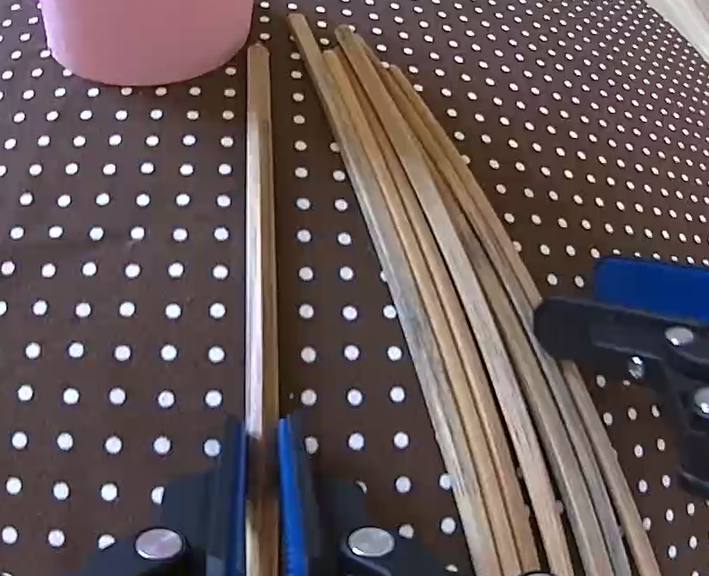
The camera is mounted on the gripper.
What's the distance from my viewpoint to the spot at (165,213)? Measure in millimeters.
158 mm
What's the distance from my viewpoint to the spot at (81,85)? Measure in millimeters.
173 mm
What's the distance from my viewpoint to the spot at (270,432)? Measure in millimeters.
131 mm
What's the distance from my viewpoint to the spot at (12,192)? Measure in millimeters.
146 mm
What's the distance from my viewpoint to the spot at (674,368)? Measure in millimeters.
103 mm
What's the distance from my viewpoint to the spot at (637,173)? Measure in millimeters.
232 mm
